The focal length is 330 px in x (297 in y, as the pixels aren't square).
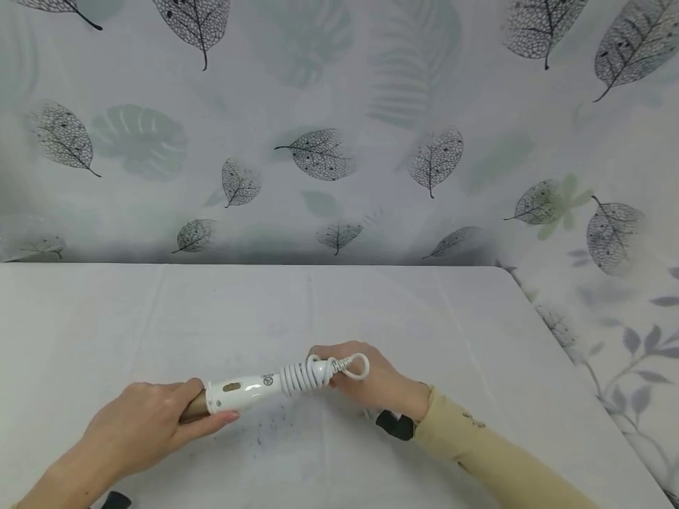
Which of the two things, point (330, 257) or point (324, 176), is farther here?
point (330, 257)

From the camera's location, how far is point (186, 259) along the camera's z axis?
70.1 centimetres

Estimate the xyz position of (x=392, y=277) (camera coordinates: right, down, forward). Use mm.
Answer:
(103, 52, 688)

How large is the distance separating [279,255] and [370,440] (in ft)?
1.414

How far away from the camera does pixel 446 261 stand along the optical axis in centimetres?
82.4

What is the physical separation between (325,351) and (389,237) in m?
0.390

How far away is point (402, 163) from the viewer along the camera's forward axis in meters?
0.593

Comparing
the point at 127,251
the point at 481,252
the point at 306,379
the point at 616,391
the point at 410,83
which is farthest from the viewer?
the point at 481,252

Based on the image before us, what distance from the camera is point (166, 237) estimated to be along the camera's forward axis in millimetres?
649

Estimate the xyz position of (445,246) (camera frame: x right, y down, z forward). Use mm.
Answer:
(236, -19, 795)

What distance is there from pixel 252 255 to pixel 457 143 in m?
0.458

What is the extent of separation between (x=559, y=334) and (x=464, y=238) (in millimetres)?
266

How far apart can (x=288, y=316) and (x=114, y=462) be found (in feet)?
1.104

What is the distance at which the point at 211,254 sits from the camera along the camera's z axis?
2.300 feet

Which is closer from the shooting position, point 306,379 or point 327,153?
point 306,379

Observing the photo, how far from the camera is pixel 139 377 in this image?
0.455 m

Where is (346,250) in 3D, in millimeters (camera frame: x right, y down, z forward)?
(15, -9, 758)

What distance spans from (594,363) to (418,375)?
11.03 inches

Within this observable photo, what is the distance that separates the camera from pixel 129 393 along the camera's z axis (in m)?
0.304

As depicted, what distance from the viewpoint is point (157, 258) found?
2.233 feet

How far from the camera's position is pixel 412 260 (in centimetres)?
80.5

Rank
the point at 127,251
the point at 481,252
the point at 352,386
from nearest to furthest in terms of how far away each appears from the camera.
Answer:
the point at 352,386 < the point at 127,251 < the point at 481,252

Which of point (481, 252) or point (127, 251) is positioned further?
point (481, 252)
